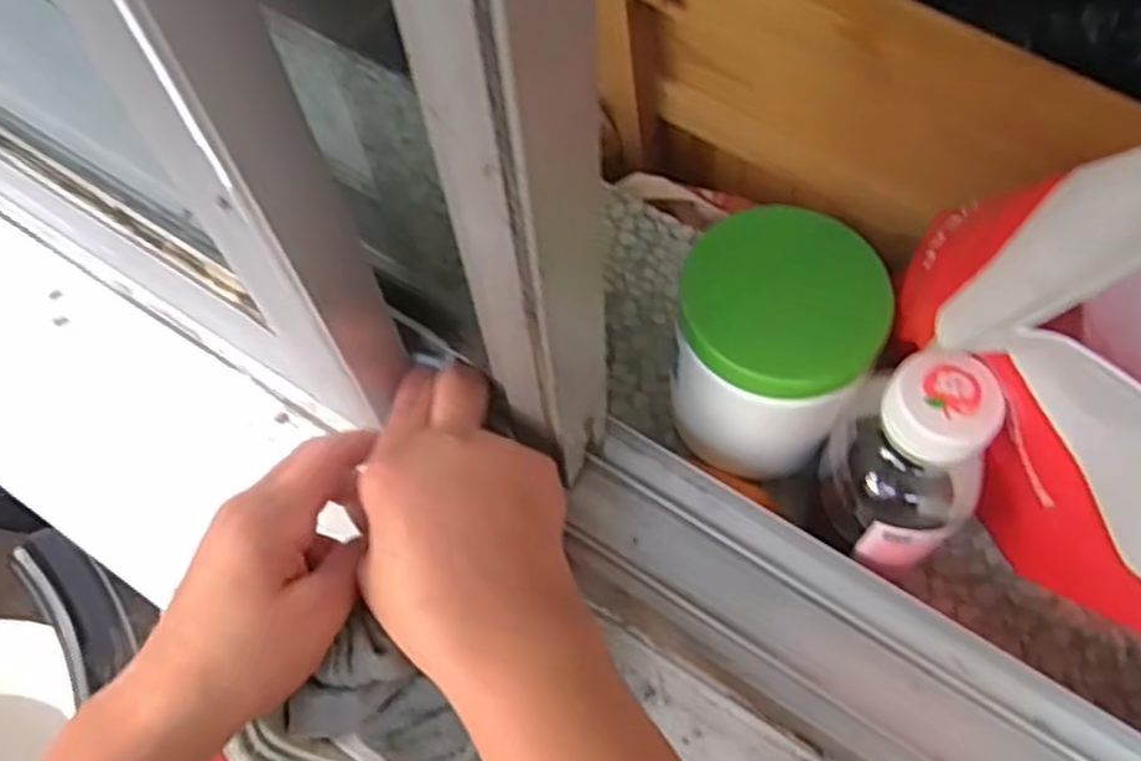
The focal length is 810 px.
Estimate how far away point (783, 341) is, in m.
0.33
